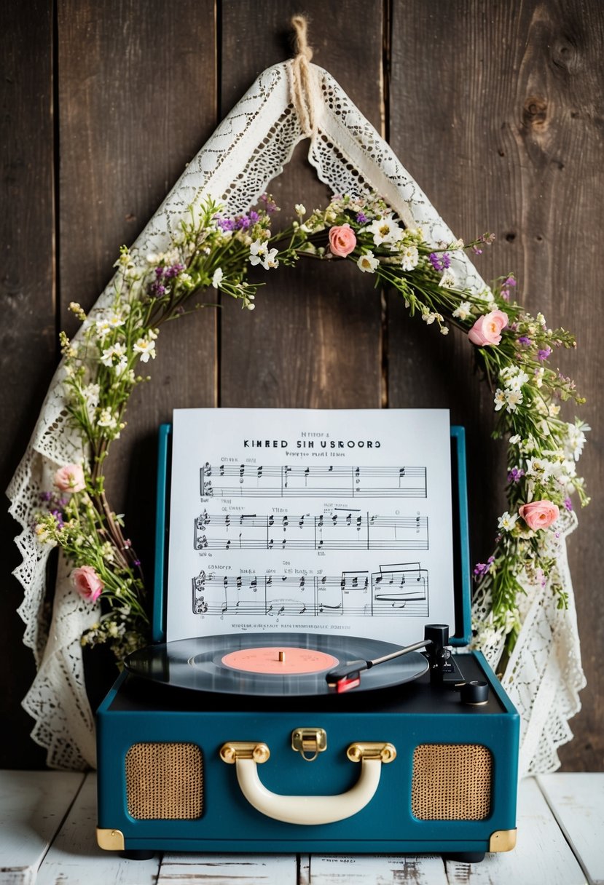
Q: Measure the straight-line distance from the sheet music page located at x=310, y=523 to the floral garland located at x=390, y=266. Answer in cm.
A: 25.2 cm.
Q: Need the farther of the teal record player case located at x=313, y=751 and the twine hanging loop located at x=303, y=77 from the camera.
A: The twine hanging loop.
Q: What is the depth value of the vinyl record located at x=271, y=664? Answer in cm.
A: 104.6 cm.
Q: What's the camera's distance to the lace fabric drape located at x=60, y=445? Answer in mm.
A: 1174 mm.
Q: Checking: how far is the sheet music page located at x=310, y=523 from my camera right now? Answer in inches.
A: 46.2 in.
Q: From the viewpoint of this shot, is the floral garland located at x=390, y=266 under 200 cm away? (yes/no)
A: Yes.
